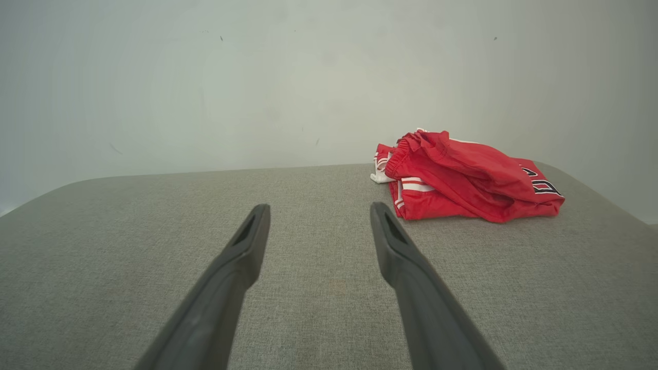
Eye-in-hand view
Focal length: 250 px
Input: Which one is deeper in the image, the point at 191,17 or the garment located at 462,177?
Output: The point at 191,17
Input: which is deeper the point at 316,347 or the point at 236,135
Output: The point at 236,135
Input: Tell me which of the point at 226,104 and the point at 608,222 is more distant from the lens.
Output: The point at 226,104
Input: Along the viewing direction, how far away is the point at 418,161?
Output: 28.8cm
Input: For the log: distance between the point at 191,17 and the garment located at 462,177?
Output: 57.6cm
